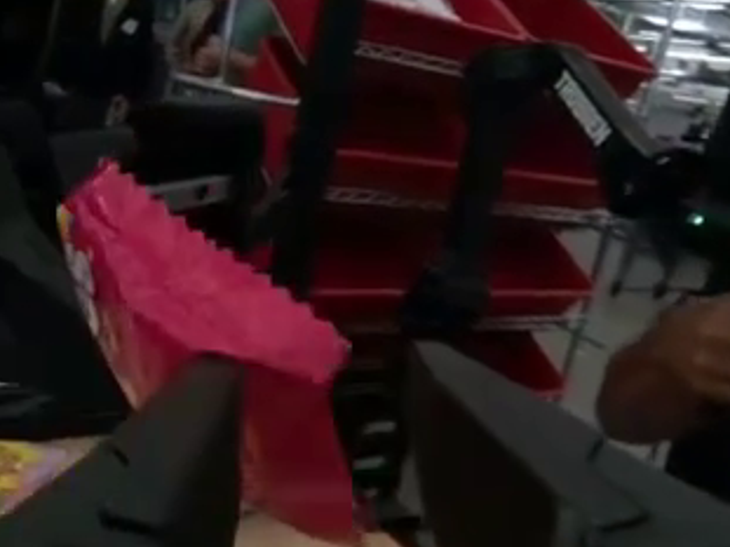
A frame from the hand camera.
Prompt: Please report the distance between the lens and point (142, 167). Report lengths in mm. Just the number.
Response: 239

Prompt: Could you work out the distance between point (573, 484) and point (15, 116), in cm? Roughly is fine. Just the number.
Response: 19

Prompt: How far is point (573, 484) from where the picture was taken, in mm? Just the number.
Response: 70

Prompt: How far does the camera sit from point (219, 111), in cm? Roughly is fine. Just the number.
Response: 25

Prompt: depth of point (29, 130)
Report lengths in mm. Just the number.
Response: 208

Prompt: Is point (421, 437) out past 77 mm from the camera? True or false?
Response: True.

